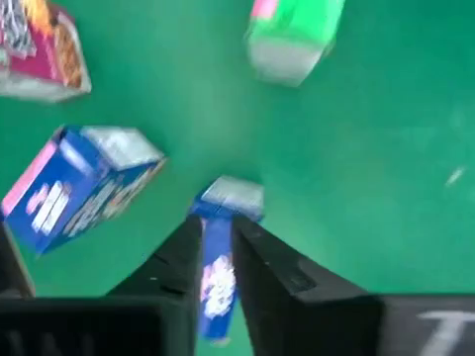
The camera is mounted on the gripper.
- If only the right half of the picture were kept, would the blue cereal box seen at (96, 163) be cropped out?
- Yes.
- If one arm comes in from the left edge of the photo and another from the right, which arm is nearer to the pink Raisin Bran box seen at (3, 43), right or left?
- Left.
